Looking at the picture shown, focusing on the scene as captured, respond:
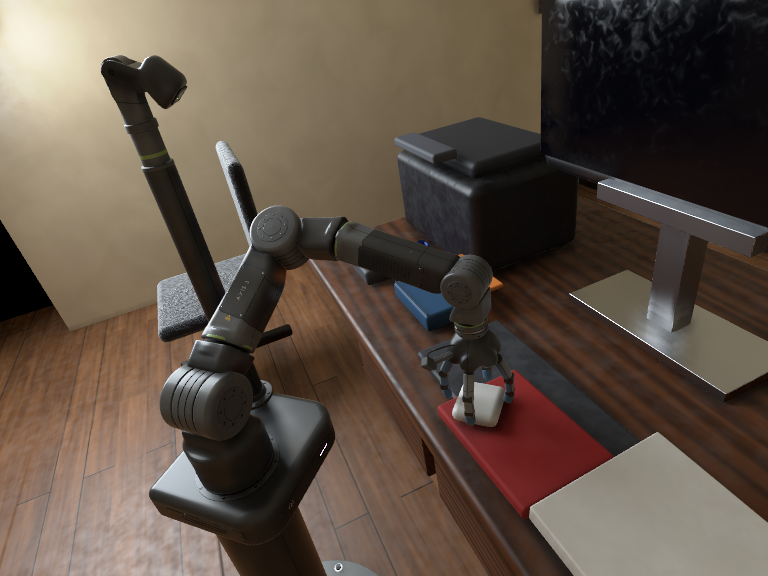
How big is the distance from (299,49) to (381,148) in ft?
2.738

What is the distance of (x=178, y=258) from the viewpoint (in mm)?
3237

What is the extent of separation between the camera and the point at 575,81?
1080 mm

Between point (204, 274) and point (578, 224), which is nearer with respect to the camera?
point (204, 274)

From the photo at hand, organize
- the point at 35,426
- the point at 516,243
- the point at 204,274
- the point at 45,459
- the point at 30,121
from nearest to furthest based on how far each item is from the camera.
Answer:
the point at 204,274
the point at 516,243
the point at 45,459
the point at 35,426
the point at 30,121

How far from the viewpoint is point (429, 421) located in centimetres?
104.0

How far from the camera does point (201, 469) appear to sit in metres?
0.854

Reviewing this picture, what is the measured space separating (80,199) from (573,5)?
285.8 cm

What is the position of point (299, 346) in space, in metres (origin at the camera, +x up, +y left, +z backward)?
(-0.317, 0.458, -2.643)

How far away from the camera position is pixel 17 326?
334.8 cm

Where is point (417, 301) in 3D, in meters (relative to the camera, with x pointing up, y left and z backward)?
(-0.037, -0.092, -1.338)

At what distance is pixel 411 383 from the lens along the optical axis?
1146 millimetres

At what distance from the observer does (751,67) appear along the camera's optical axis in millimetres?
745

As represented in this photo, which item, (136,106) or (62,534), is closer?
(136,106)

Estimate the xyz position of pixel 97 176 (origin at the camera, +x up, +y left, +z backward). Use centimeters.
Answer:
(65.1, 167.3, -284.6)

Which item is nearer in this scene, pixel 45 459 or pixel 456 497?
pixel 456 497

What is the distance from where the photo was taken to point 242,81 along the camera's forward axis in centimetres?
292.3

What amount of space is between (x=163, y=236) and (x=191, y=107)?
0.829m

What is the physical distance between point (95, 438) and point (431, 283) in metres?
2.171

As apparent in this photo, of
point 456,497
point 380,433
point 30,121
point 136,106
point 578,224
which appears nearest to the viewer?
point 136,106

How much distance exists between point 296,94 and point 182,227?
8.172 feet

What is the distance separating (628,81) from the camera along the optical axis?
0.955 metres

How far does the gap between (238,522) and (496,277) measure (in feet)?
3.175
